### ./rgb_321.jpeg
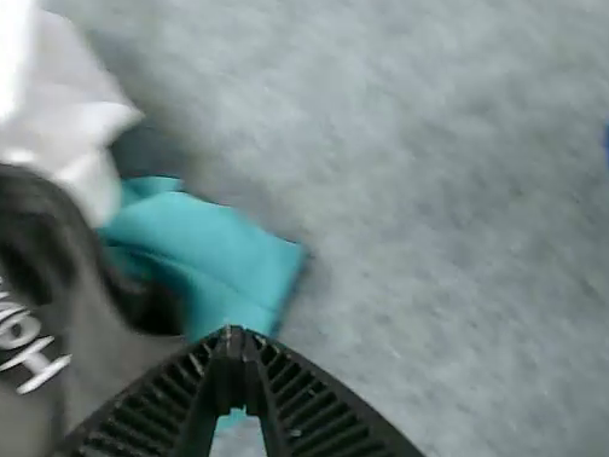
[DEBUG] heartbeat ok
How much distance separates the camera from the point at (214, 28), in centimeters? 28.2 cm
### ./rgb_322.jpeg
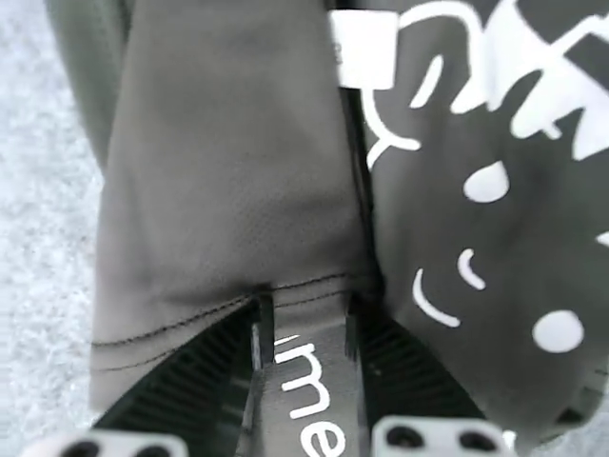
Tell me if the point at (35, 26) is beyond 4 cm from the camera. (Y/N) Y
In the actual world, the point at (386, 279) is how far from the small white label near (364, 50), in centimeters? 6.2 cm
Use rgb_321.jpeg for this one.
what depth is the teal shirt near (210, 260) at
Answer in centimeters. 21.4 cm
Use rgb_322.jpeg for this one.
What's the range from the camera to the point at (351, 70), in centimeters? 10.2 cm
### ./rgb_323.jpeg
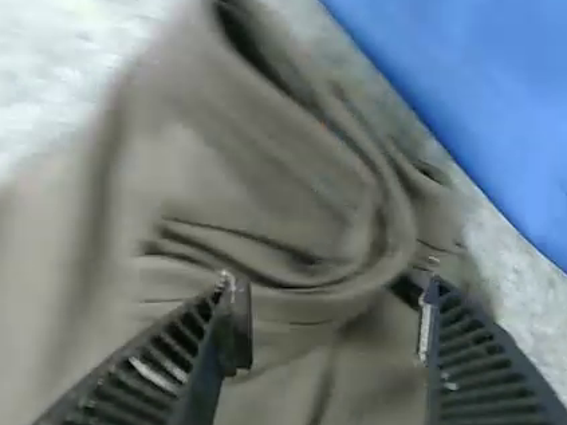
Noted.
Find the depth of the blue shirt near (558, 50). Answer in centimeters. 17.8 cm
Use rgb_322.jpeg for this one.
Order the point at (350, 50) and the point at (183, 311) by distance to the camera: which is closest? the point at (350, 50)
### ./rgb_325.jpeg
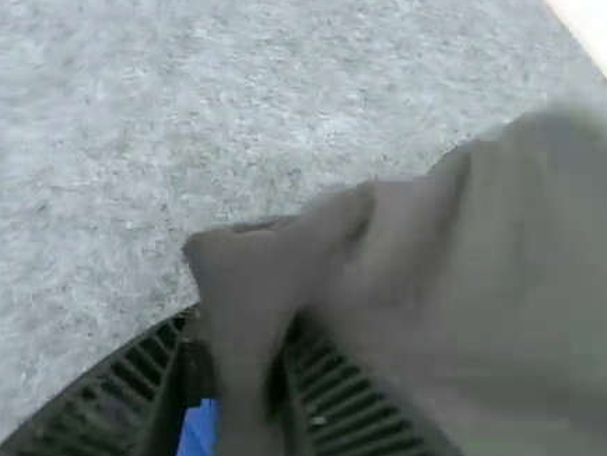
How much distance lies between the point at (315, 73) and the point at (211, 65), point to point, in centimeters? 5.6 cm
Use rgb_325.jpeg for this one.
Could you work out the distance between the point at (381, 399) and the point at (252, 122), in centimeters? 19.4 cm
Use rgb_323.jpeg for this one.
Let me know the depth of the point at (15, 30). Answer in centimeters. 18.2 cm
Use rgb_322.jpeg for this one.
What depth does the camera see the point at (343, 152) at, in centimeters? 11.1 cm
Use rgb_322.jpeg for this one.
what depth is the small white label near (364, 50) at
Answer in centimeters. 10.0 cm
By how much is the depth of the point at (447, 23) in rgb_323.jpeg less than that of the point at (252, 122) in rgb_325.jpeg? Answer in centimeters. 10.0 cm
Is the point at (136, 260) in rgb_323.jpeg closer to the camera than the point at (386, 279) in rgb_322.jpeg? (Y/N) N
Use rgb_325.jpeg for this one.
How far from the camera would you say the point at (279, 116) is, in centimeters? 28.7 cm
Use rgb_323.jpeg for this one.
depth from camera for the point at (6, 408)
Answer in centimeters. 17.2 cm
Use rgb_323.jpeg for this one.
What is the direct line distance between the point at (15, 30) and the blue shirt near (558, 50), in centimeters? 16.1 cm
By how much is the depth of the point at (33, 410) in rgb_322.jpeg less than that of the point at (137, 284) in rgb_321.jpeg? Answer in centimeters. 3.1 cm
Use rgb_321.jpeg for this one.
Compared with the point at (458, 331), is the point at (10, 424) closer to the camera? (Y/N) Y
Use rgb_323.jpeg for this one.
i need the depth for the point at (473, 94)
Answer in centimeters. 18.1 cm
